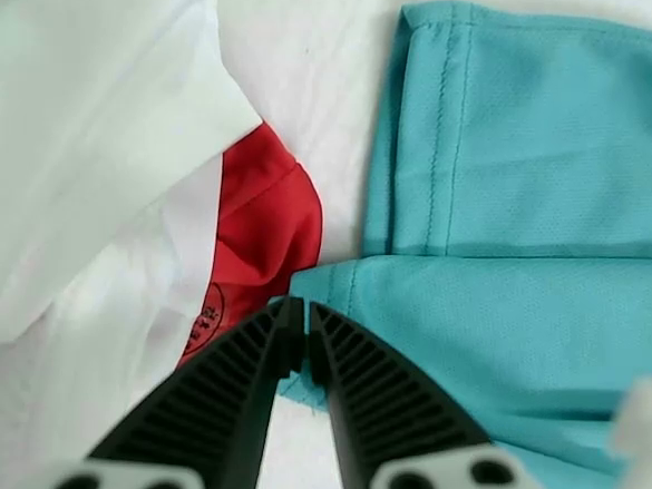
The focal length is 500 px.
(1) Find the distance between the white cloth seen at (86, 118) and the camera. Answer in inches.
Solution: 4.9 in
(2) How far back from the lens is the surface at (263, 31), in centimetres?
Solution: 16.1 cm
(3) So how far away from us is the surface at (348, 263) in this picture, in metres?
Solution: 0.169 m
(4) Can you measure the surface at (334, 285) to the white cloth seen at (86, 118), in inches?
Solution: 3.5 in
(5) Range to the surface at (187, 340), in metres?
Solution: 0.154 m
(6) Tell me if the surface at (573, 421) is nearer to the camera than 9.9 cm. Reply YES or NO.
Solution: NO
